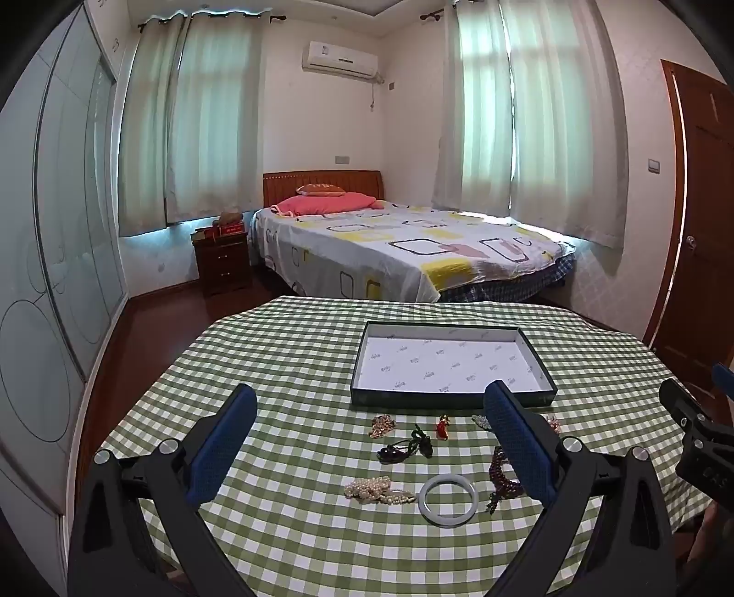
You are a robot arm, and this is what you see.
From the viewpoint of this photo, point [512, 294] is 116 cm away.
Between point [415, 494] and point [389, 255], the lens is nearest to point [415, 494].
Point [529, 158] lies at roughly 154 cm from the camera.
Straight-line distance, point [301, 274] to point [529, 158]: 173 cm.
